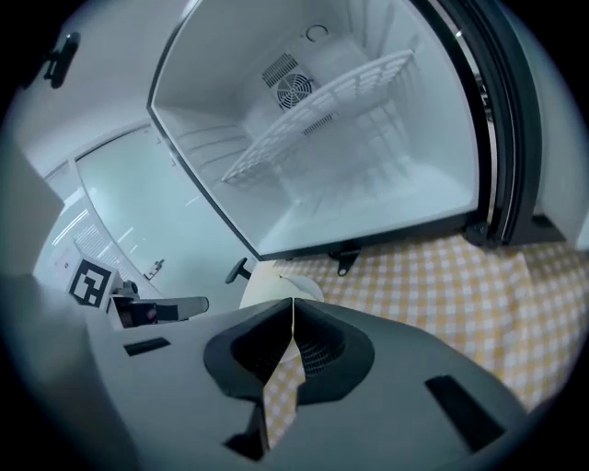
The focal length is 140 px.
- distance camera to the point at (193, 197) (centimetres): 122
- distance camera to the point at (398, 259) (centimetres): 17
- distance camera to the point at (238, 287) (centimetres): 139
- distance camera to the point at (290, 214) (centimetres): 38
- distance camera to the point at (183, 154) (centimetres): 20
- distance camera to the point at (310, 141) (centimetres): 30
